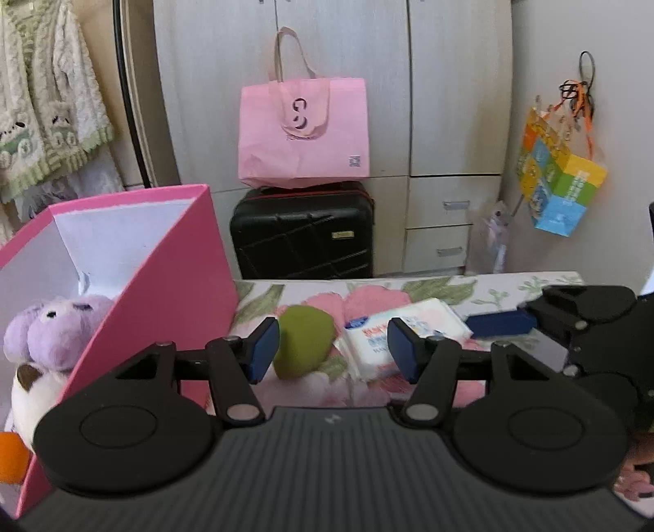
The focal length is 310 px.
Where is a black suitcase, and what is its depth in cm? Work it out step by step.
Position in the image: (316, 231)
Edge pixels: (231, 233), (372, 229)
Size in pixels = √((372 − 231)² + (233 − 229)²) = 141 px
Real size ≈ 34.3 cm
Depth = focal length × real size / size in pixels = 310 × 34.3 / 141 = 75.4 cm
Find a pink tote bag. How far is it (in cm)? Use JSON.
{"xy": [303, 131], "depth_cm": 68.6}
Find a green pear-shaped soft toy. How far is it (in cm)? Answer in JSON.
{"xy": [307, 331], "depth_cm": 19.2}
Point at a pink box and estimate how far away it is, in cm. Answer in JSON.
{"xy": [171, 261], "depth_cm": 15.0}
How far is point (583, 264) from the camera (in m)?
0.527
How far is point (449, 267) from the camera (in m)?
1.107
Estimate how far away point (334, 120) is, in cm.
67.8
